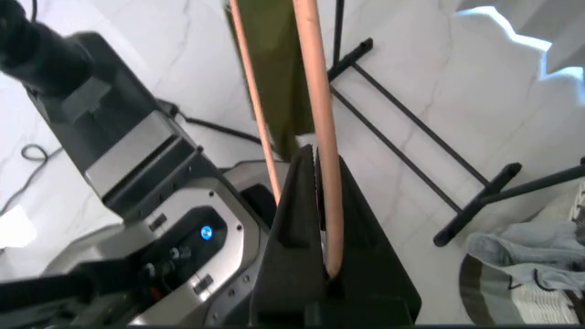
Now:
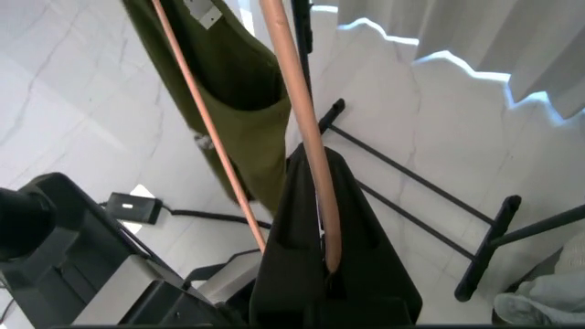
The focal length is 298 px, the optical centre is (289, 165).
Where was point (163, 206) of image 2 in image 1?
[178, 112]
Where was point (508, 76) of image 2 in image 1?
[549, 45]
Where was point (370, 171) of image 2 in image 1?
[383, 115]
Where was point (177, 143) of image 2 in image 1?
[200, 54]
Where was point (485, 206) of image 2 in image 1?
[485, 168]
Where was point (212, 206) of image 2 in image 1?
[225, 121]
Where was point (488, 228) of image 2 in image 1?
[482, 189]
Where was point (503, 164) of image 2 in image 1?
[515, 133]
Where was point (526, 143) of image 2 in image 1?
[544, 117]
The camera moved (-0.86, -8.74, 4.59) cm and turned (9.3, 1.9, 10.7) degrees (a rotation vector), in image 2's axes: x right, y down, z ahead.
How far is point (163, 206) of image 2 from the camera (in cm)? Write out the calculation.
Same point in image 1: (178, 112)
Lens distortion: small
Without the rotation = (178, 112) rotated by (-9.3, -1.9, -10.7) degrees = (164, 183)
Shift in y = 183 − 206 = -23 px
Pixels from centre = 183 − 165 = 18 px
Depth = (focal length × move down − pixels from centre × move ahead) ÷ shift = (298 × (-8.74) − 18 × 4.59) ÷ (-23) = (-2604.52 − 82.62) ÷ (-23) = -2687.14 ÷ (-23) = 116.8 cm
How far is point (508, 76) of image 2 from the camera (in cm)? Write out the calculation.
Same point in image 1: (549, 45)
Lens distortion: too large to triangulate
Estimated depth ≈ 117.9 cm
